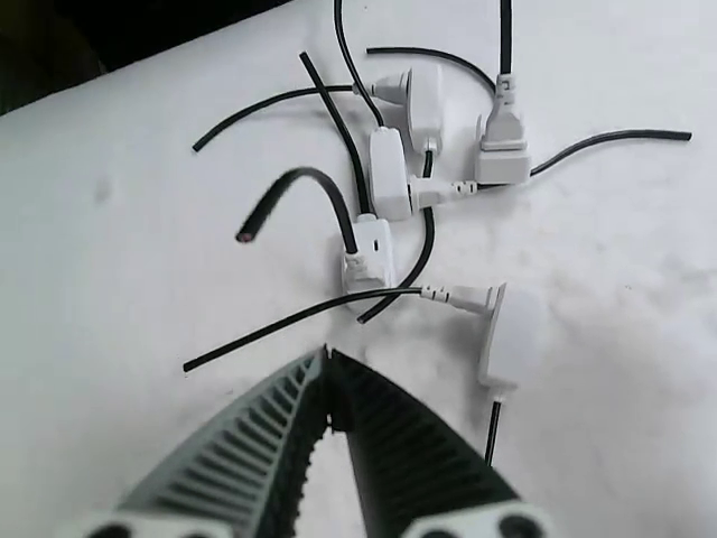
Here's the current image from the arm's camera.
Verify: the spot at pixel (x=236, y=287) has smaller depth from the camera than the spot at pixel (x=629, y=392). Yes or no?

No.

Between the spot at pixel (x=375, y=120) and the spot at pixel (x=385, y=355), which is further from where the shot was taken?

spot at pixel (x=375, y=120)

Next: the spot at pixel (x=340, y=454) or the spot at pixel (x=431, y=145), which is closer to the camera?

spot at pixel (x=340, y=454)

